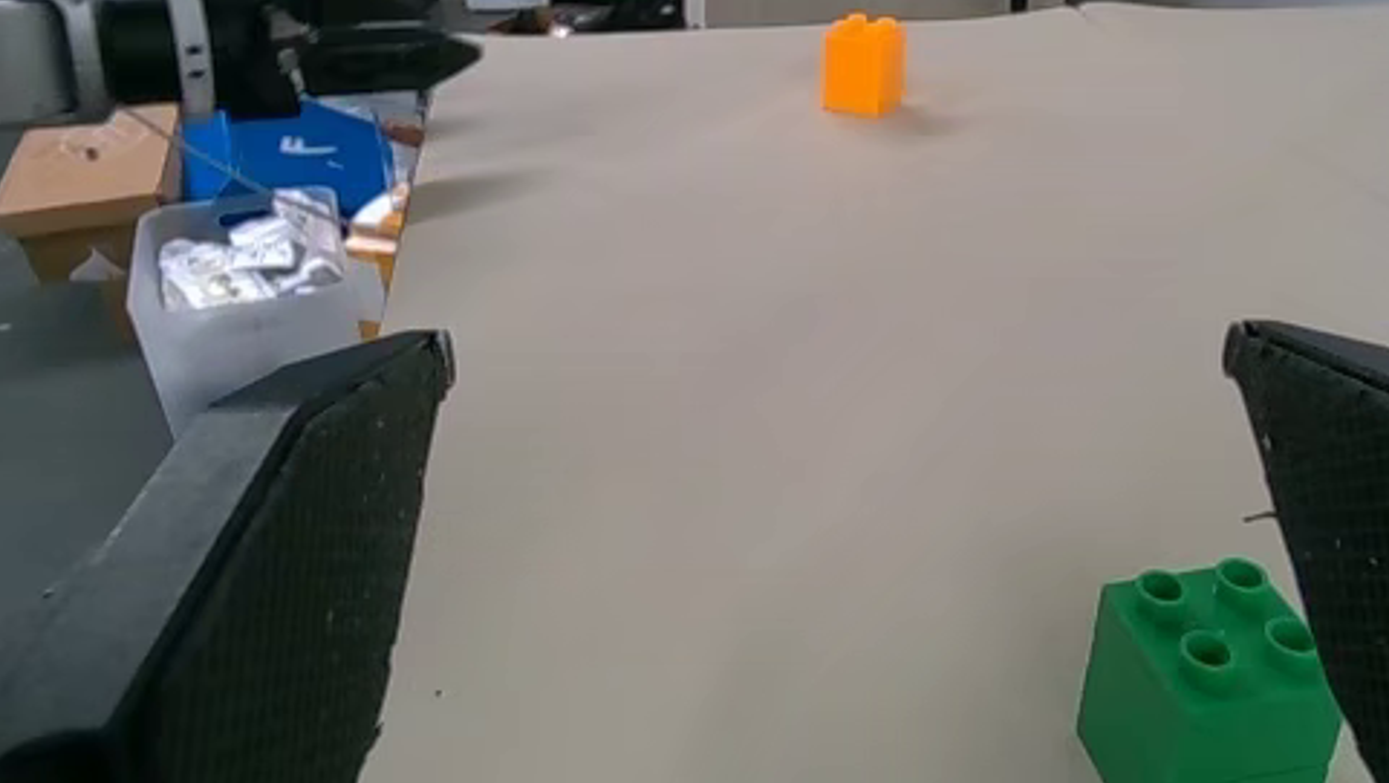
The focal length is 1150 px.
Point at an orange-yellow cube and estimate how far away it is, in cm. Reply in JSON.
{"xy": [861, 73], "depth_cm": 55.2}
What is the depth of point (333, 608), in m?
0.076
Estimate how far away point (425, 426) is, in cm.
9.4
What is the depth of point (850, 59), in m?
0.553
